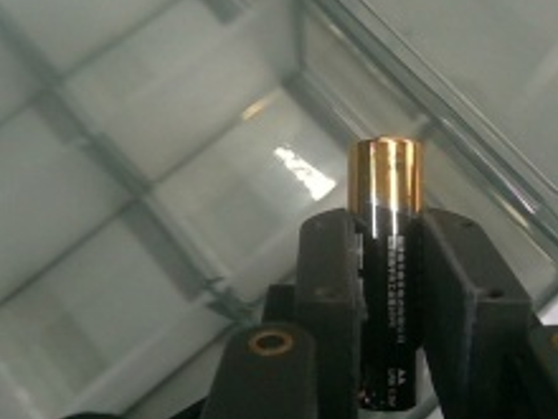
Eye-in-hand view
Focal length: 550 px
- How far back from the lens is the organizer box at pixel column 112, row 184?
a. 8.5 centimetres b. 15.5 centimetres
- b. 15.5 centimetres
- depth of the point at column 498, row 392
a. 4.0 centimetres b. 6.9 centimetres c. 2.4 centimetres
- b. 6.9 centimetres
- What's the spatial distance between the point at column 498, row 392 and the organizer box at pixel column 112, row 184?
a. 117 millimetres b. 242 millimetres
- a. 117 millimetres
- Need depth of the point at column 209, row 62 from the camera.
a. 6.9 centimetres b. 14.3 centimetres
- b. 14.3 centimetres
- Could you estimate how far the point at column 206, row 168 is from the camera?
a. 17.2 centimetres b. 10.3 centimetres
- a. 17.2 centimetres
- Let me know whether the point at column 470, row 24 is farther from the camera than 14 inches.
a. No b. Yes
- a. No
